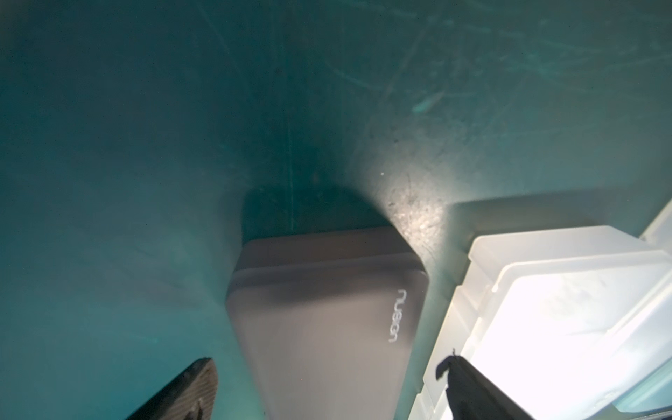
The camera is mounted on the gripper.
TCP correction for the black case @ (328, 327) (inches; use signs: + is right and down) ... -0.1, -0.7
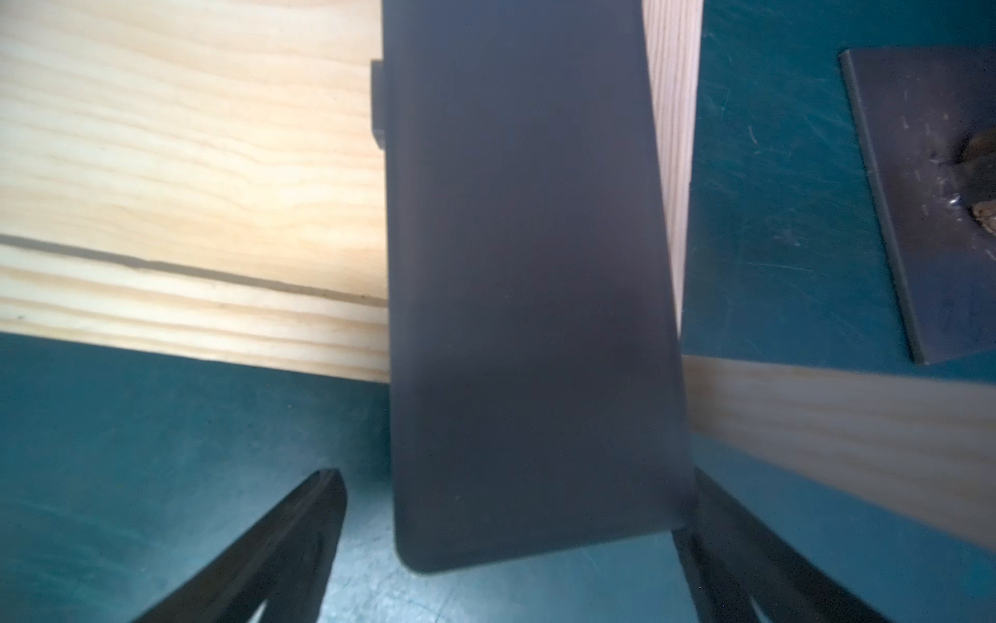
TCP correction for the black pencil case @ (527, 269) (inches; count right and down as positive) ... +0.3, -2.1
